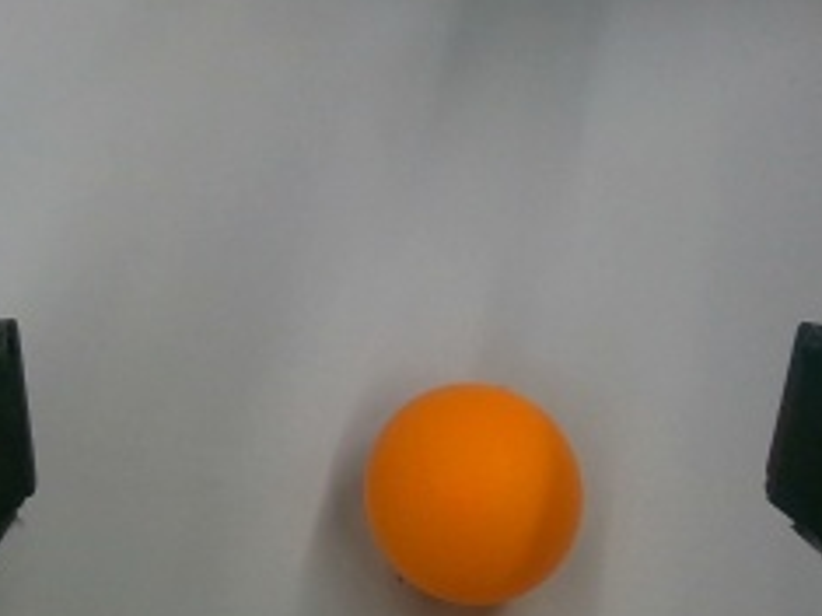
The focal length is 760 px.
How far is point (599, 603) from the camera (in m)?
0.156
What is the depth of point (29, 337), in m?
0.196
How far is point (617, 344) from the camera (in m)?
0.182
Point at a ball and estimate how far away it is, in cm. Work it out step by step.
Location: (477, 495)
Opposite edges: (395, 416), (551, 572)
Size in the image = sqrt((551 - 395)^2 + (572 - 416)^2) = 221 px
Real size ≈ 3.9 cm
Depth = focal length * real size / size in the image = 760 * 3.9 / 221 = 13.4 cm
